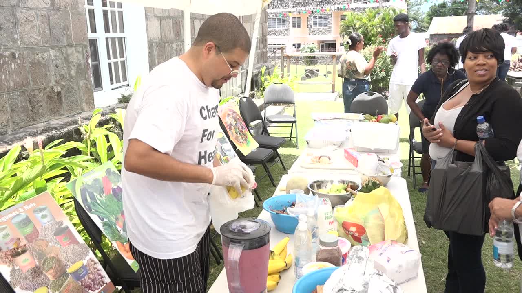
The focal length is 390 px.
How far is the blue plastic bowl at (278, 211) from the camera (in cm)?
190.0
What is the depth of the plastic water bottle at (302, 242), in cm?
147.9
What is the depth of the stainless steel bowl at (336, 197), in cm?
224.4
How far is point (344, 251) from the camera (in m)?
1.645
